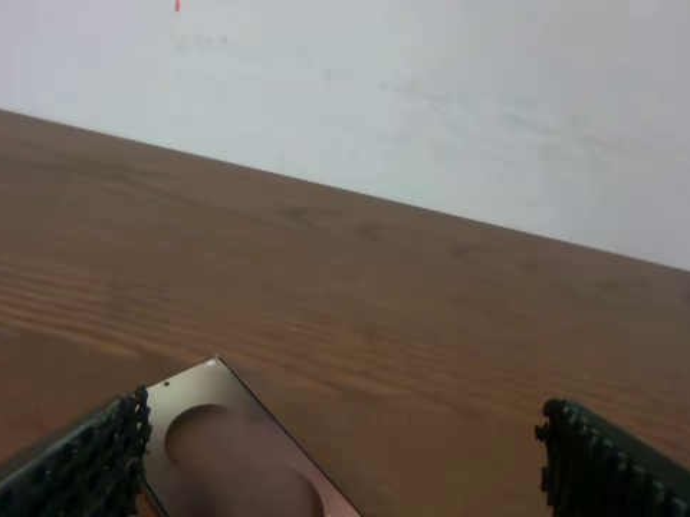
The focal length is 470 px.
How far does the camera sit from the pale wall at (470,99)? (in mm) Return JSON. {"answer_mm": 559}
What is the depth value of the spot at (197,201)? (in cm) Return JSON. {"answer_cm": 49.2}
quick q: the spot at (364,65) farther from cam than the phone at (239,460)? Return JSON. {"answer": true}
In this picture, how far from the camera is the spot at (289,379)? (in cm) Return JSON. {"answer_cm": 31.9}
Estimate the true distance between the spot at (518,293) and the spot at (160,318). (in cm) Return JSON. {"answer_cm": 35.5}
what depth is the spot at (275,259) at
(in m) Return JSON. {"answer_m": 0.438}
